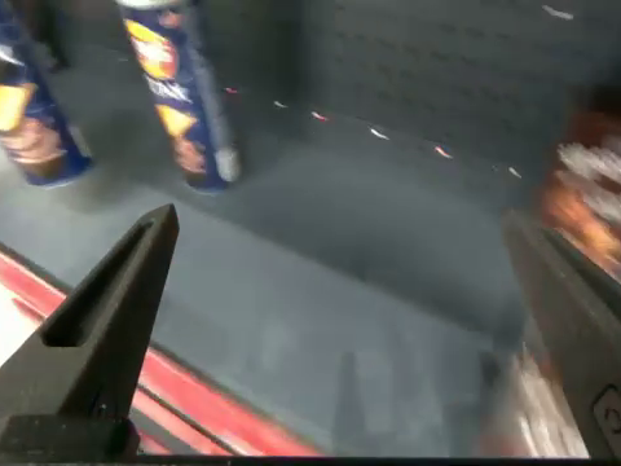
**Compared with the spot at pixel <249, 224>, is the spot at pixel <285, 102> closer to the camera? Reply YES or NO.**
NO

**Compared with the spot at pixel <201, 330>, is the spot at pixel <334, 199> closer to the camera? Reply YES or NO.**
NO

**Compared with the spot at pixel <13, 188>, is the spot at pixel <8, 127> closer to the camera? Reply YES or NO.**
YES

**How far would I have to move to get from the spot at pixel <334, 199> to the spot at pixel <249, 224> in a straight line? Tell me briefly.**
Roughly 96 mm.

**The spot at pixel <327, 132> — depth? Tell me briefly.**
Around 525 mm.

**Give the 3D distance separating the spot at pixel <201, 330> and the spot at pixel <8, 127>. Tell me briefly.**
I'd say 240 mm.

**Not the pixel distance, the real one: how far is the spot at pixel <285, 102> from the spot at pixel <13, 188>? Tell me briefly.**
Approximately 346 mm.

